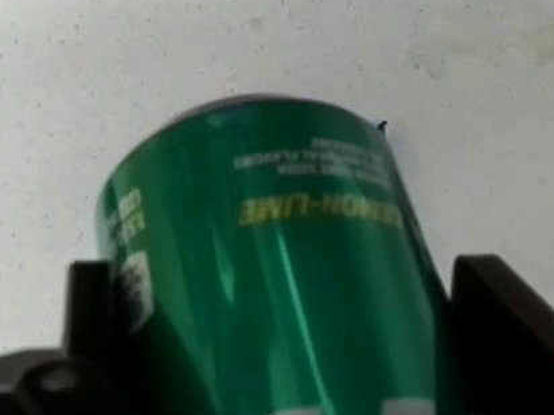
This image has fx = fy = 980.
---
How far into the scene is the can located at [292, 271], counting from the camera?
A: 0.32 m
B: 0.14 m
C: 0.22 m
B

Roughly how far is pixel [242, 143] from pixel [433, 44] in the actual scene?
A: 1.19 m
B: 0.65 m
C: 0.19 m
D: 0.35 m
B

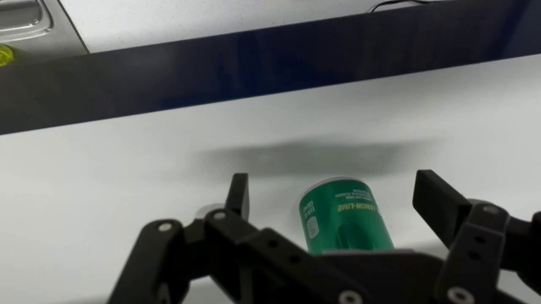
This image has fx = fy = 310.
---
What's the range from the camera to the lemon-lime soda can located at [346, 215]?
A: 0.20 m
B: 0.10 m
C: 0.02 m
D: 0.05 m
A

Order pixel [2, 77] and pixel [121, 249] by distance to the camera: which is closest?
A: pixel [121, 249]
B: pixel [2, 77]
B

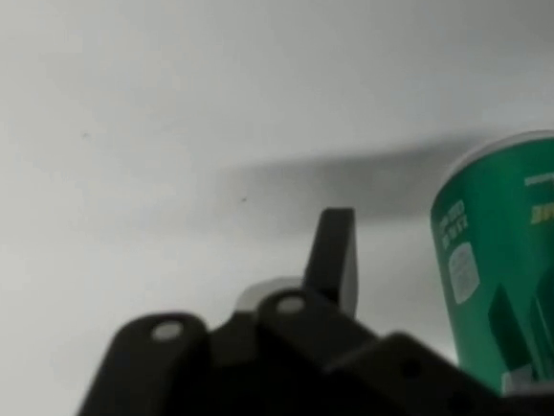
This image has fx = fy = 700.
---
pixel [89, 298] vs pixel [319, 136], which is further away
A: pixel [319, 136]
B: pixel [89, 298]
B

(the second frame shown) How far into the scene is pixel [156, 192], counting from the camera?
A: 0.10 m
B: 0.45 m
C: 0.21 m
C

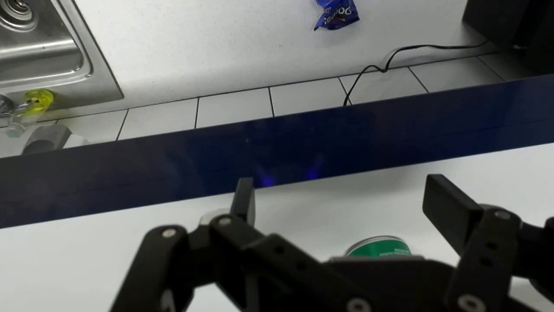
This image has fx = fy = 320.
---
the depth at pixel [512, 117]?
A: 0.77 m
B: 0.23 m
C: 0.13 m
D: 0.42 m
B

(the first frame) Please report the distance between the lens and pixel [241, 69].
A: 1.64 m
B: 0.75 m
B

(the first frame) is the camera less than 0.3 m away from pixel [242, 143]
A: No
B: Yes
B

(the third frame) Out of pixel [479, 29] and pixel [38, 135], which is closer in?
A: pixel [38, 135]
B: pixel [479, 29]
B

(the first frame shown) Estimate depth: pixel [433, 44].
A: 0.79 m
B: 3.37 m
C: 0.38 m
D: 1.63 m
A

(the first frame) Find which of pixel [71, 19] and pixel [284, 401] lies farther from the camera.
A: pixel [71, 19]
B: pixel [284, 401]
A

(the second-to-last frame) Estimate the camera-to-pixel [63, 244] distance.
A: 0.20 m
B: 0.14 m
A

